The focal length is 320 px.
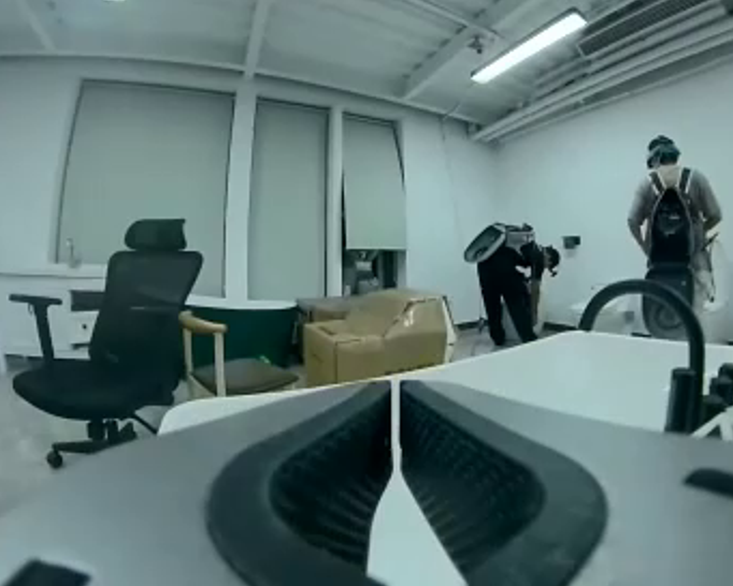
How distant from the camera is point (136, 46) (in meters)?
2.106

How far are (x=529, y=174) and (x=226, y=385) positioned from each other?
3910 millimetres

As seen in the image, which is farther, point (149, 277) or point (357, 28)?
point (357, 28)

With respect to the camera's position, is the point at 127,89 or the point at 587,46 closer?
the point at 587,46

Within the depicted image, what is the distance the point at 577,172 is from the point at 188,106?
13.861 ft

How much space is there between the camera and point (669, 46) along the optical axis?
147.4cm

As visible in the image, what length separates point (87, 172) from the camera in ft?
7.780

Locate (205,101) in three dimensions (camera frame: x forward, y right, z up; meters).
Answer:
(2.722, -1.679, 1.850)

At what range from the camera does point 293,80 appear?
2930 millimetres

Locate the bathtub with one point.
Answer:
(598, 365)

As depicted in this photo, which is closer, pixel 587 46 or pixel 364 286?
pixel 587 46

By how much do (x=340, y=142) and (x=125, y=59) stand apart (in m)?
2.413

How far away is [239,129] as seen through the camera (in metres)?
2.790

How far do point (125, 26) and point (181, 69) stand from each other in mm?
687

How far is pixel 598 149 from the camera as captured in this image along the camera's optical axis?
271.9cm

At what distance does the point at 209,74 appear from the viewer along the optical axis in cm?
259.9

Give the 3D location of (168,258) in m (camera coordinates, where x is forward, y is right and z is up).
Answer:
(1.479, -0.975, 0.134)

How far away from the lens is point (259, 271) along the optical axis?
10.261ft
